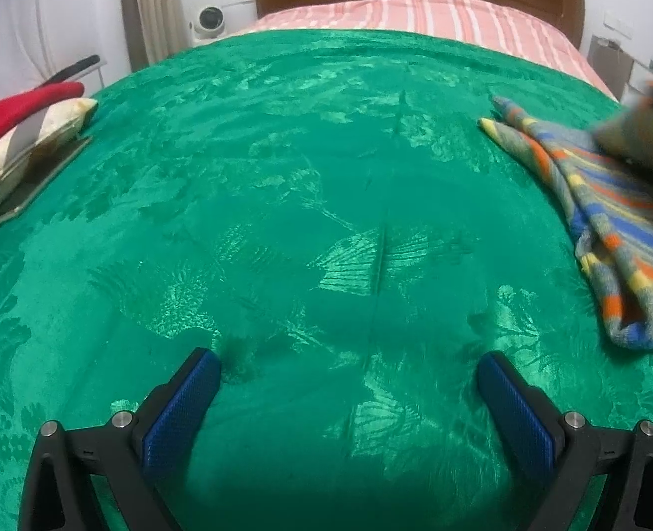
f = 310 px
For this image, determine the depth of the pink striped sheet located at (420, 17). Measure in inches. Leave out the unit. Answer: 36.9
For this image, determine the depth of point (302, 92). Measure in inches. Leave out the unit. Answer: 10.3
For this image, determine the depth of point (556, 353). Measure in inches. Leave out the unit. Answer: 3.4
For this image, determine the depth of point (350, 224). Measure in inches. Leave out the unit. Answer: 5.3
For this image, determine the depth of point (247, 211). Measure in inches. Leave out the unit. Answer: 5.6
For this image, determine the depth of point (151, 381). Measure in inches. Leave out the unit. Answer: 3.4
